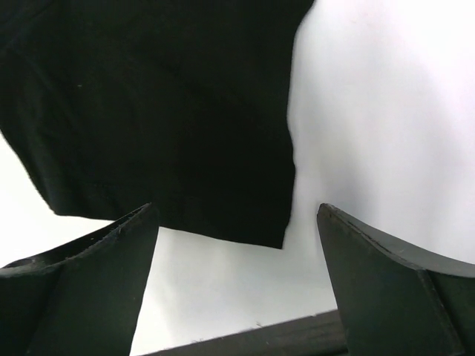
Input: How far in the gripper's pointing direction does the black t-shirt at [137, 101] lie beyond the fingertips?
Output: Approx. 54 mm.
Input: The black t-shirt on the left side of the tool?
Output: Yep.
